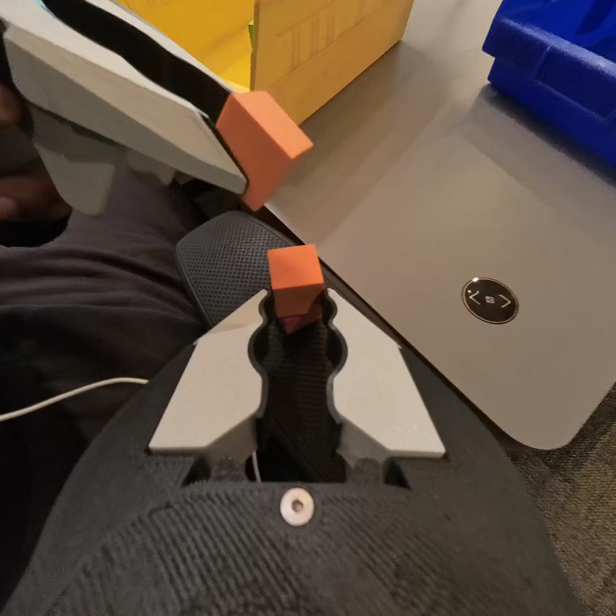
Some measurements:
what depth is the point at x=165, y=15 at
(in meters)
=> 0.295
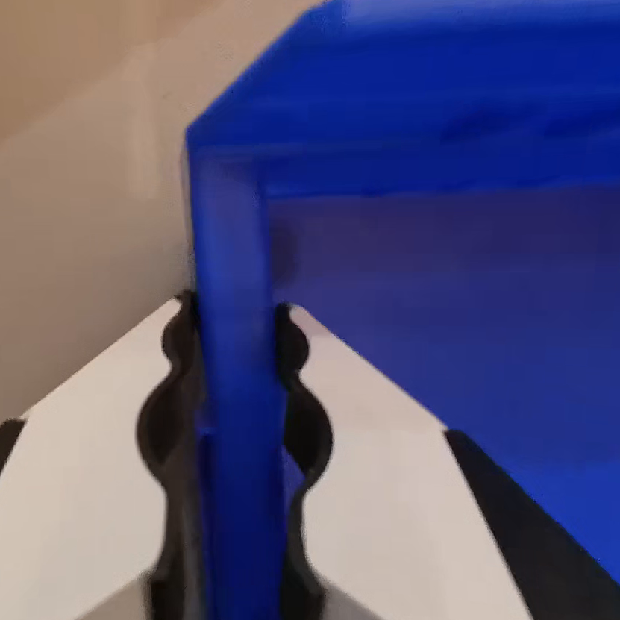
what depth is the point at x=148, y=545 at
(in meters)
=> 0.070
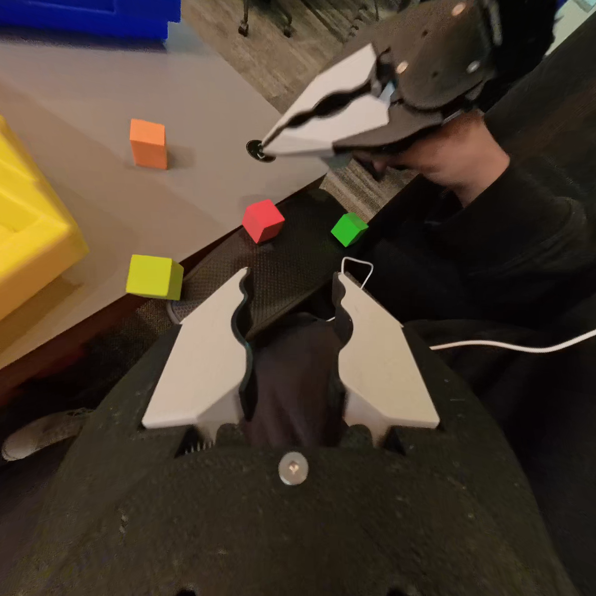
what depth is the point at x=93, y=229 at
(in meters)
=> 0.190
